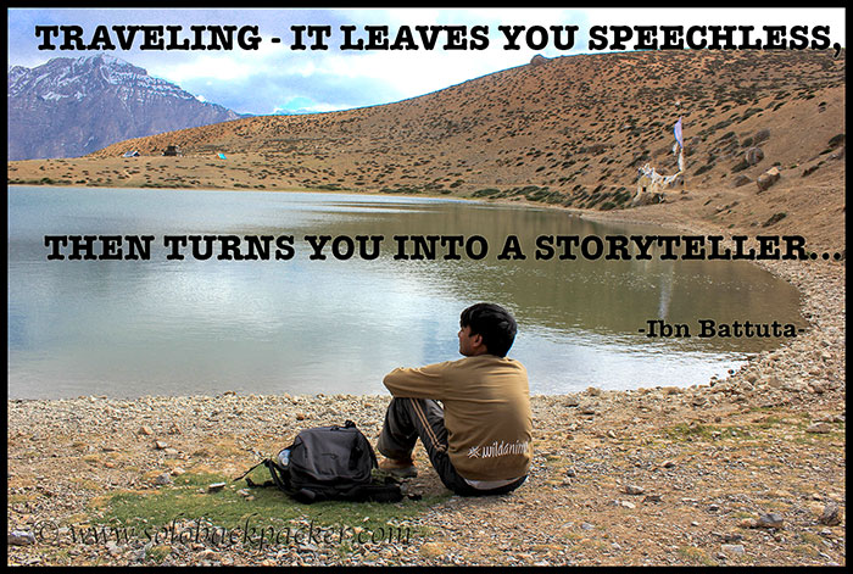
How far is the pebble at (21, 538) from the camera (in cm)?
337.5
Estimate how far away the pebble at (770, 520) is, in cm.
356.8
